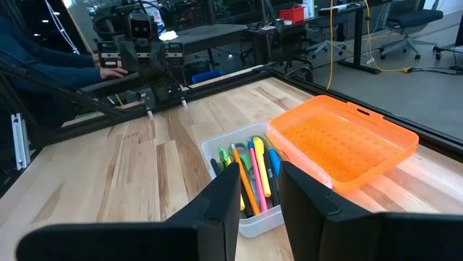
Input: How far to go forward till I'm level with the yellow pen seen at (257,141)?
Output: About 28.7cm
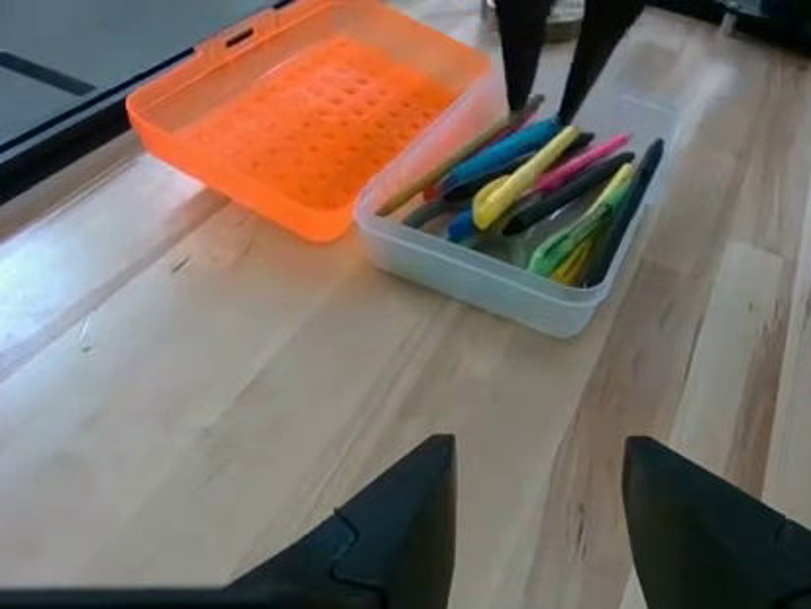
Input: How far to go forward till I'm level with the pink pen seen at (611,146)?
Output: About 34.1cm
